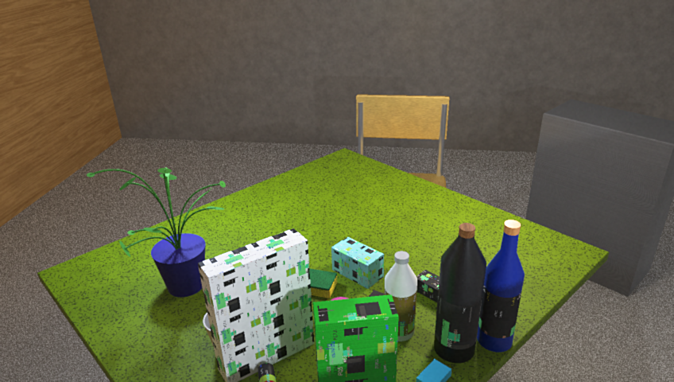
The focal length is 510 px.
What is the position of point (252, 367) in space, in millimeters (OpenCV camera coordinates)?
(-175, 365, 1062)

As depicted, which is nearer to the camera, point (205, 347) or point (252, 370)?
point (252, 370)

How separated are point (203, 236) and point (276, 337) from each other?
22.53 inches

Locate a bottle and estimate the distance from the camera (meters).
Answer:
(501,294), 1.033 meters

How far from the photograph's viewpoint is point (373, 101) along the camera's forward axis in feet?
7.731

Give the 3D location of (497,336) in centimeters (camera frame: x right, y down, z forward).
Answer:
(34.1, 30.7, 108.5)

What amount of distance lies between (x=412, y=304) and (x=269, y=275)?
0.321 metres

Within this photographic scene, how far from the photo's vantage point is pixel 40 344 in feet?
7.203

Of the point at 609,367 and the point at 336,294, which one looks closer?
the point at 336,294

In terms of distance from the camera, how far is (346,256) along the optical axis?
131.6cm

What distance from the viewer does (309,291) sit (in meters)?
1.070

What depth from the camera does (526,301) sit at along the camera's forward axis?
1.247 m

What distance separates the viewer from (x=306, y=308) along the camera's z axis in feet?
3.557

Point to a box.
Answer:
(258,303)

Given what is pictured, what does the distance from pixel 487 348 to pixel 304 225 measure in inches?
26.67

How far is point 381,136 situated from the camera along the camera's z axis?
7.976 ft

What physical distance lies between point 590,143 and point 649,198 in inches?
12.81

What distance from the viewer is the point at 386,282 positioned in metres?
1.093

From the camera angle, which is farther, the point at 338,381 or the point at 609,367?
the point at 609,367
